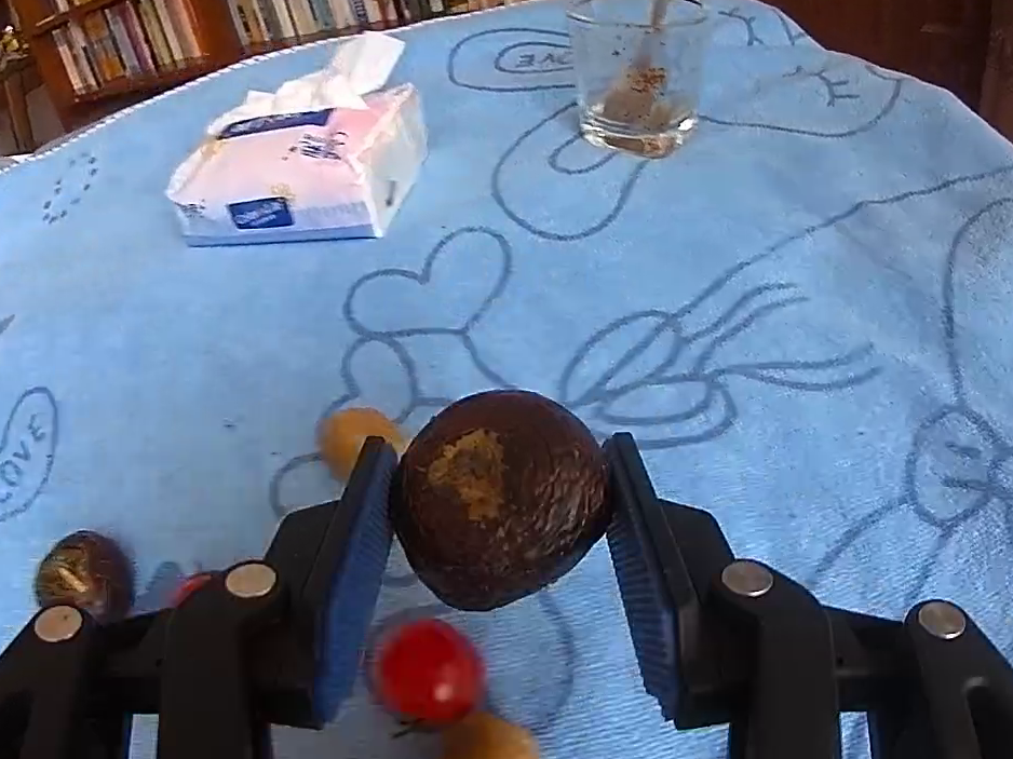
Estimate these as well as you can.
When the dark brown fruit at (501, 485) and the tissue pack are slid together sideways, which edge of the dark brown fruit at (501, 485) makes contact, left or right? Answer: Left
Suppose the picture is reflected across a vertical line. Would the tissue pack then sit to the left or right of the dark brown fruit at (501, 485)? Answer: Right
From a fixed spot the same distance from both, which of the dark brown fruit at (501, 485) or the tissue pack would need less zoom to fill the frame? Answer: The tissue pack
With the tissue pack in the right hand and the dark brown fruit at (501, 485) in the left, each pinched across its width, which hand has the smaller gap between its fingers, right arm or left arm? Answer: Left arm
